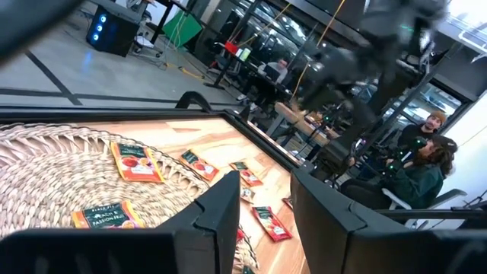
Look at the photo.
How much space is there between your fingertips and the red sachet at 276,230? Answer in a sentence.
The fingertips are 36.5 cm from the red sachet at 276,230.
